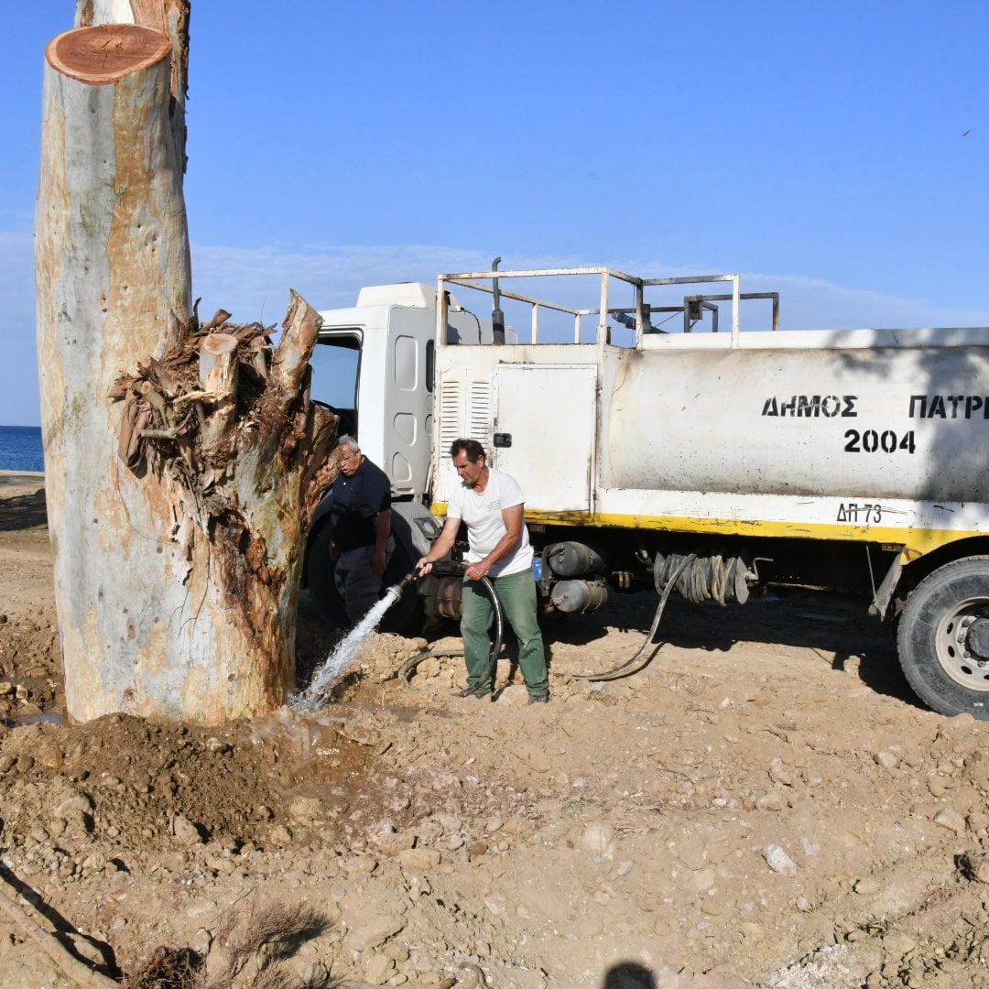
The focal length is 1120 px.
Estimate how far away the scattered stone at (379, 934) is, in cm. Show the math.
Endpoints: (351, 948), (400, 916)
True size ≈ 22.1 cm
Apparent size = √((400 − 351)² + (948 − 916)²) = 59 px
Distance from the camera = focal length × true size ÷ apparent size = 1120 × 22.1 ÷ 59 = 419.5 cm
